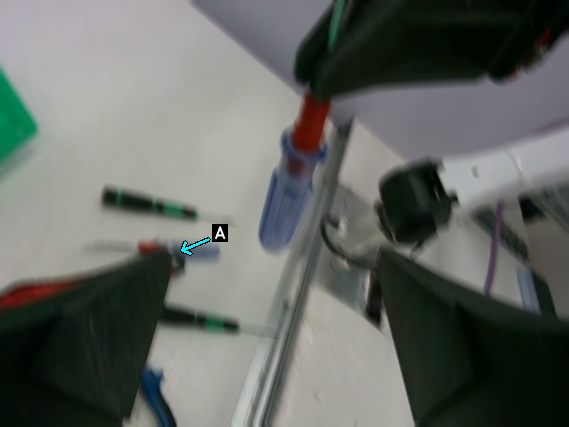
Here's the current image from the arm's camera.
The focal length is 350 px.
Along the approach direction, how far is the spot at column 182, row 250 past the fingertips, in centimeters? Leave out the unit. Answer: 12
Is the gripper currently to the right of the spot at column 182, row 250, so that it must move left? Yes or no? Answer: yes
